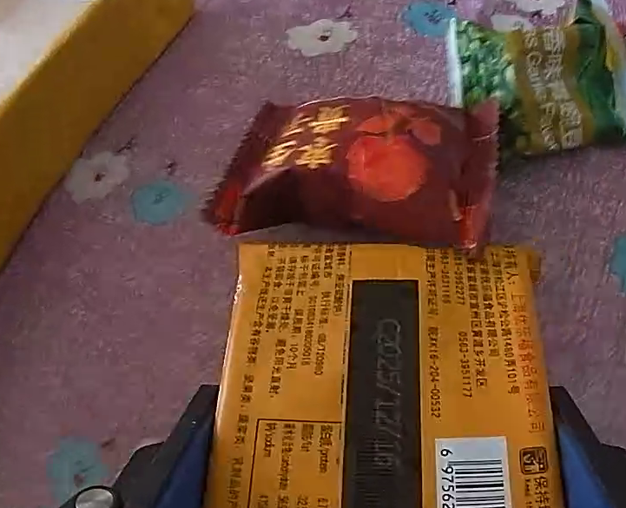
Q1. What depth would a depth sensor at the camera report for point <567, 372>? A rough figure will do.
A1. 12 cm.

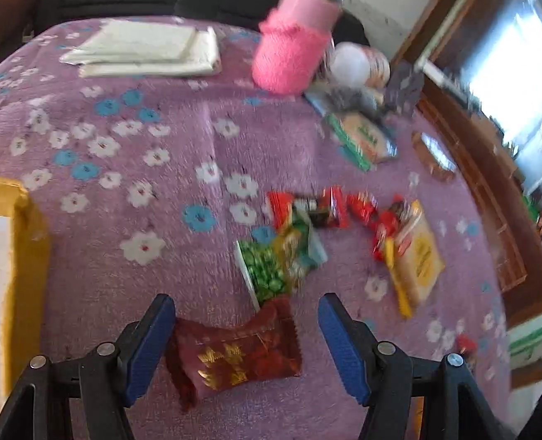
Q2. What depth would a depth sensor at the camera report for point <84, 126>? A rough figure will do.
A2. 17 cm.

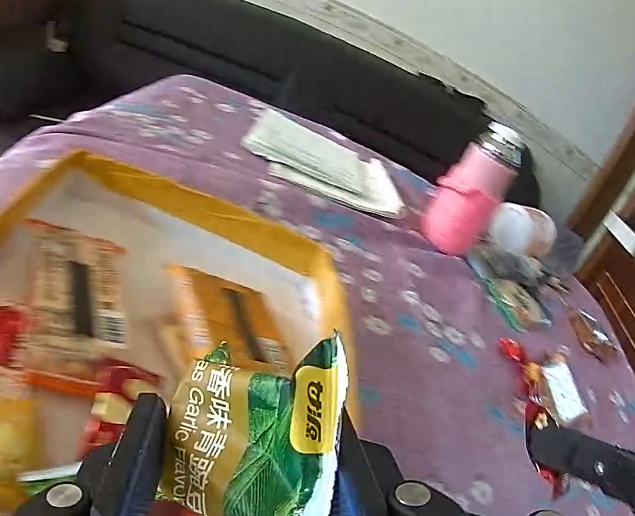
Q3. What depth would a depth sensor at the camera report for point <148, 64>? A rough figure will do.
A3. 140 cm.

